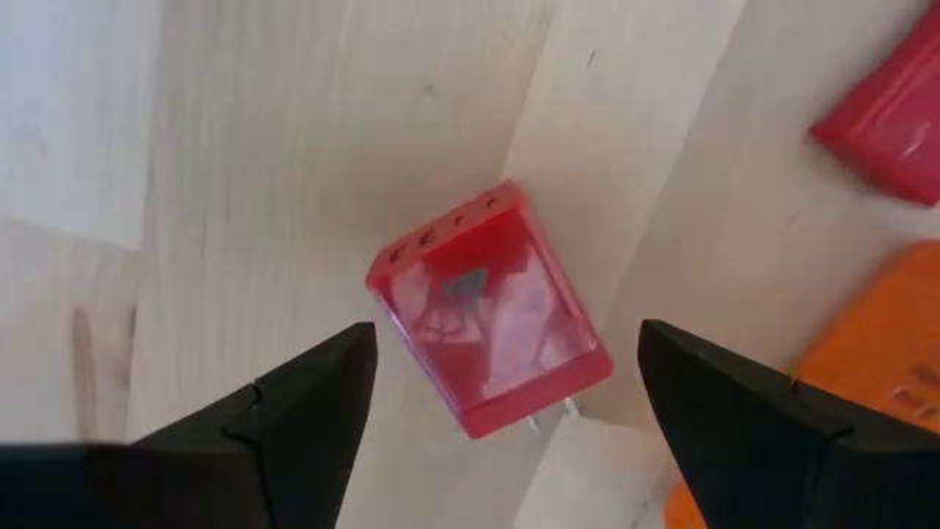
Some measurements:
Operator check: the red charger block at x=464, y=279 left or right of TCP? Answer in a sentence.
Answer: The side of the gripper that the red charger block at x=464, y=279 is on is the left.
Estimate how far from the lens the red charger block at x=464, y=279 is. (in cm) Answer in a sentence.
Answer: The distance between the camera and the red charger block at x=464, y=279 comes out to 10.9 centimetres.
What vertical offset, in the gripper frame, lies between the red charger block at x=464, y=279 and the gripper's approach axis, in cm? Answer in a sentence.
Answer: In the wrist camera image, the vertical offset of the red charger block at x=464, y=279 from the gripper's pointing line is 1.4 centimetres up.
